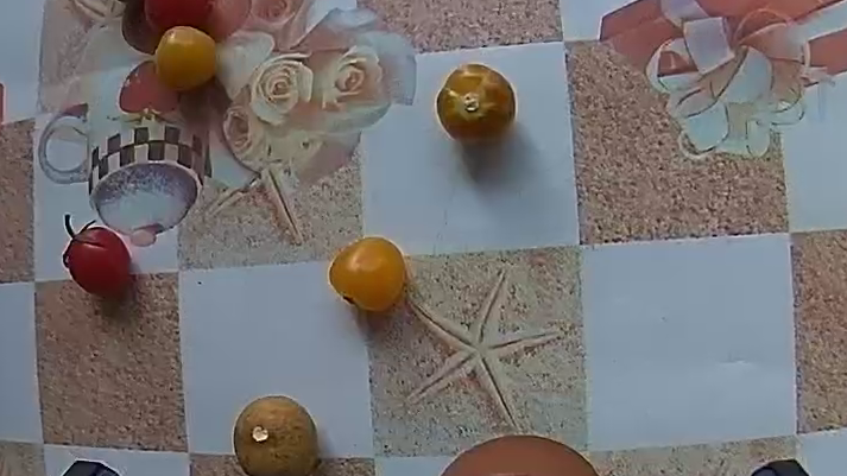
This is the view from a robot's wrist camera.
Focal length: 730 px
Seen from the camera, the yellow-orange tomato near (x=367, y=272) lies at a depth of 20.9 cm.
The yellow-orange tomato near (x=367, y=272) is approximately 2.2 cm in width.
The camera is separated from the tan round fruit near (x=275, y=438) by 20.3 cm.
